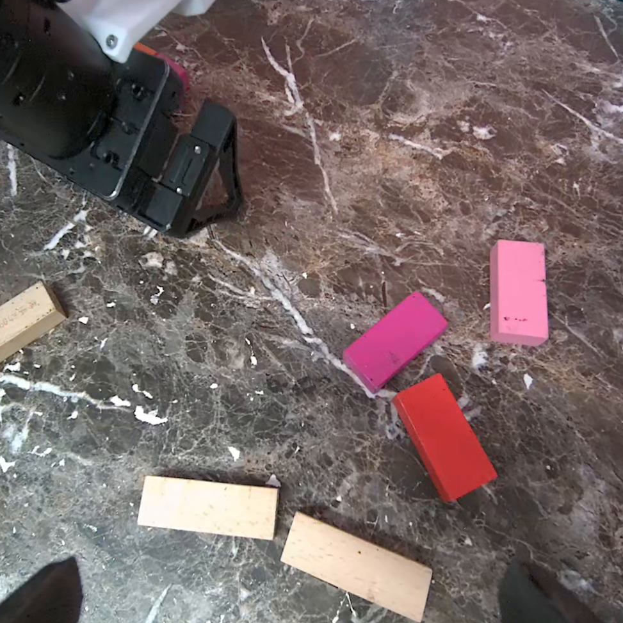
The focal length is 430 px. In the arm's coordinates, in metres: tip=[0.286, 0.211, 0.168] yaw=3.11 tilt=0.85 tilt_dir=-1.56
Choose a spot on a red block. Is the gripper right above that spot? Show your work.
Red block: at (452, 453)
Going straight down, the gripper lands at: (302, 550)
Offset right in the image ≈ 0.084 m
Offset up in the image ≈ 0.047 m
Image right, in the arm's axes = (cos(yaw), sin(yaw)) = (cos(3.11), sin(3.11)) = (-1.000, 0.032)
Image up, in the arm's axes = (-sin(yaw), cos(yaw)) = (-0.032, -1.000)
Move = offset right × image right + offset up × image up = 0.084 × (-1.000, 0.032) + 0.047 × (-0.032, -1.000) = (-0.086, -0.044) m
Target = tip + move = (0.286, 0.211) + (-0.086, -0.044) = (0.200, 0.167) m
Distance to move = √((-0.086)² + (-0.044)²) = 0.097 m
Lined up (within 0.02 m)? 0.097 ≥ 0.02, so no
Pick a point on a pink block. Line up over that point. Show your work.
Pink block: at (401, 335)
Going straight down, the gripper lands at: (302, 550)
Offset right in the image ≈ 0.061 m
Offset up in the image ≈ 0.111 m
Image right, in the arm's axes = (cos(yaw), sin(yaw)) = (cos(3.11), sin(3.11)) = (-1.000, 0.032)
Image up, in the arm's axes = (-sin(yaw), cos(yaw)) = (-0.032, -1.000)
Move = offset right × image right + offset up × image up = 0.061 × (-1.000, 0.032) + 0.111 × (-0.032, -1.000) = (-0.065, -0.109) m
Target = tip + move = (0.286, 0.211) + (-0.065, -0.109) = (0.221, 0.102) m
Distance to move = √((-0.065)² + (-0.109)²) = 0.127 m
Lined up before the move (within 0.02 m)? 0.127 ≥ 0.02, so no
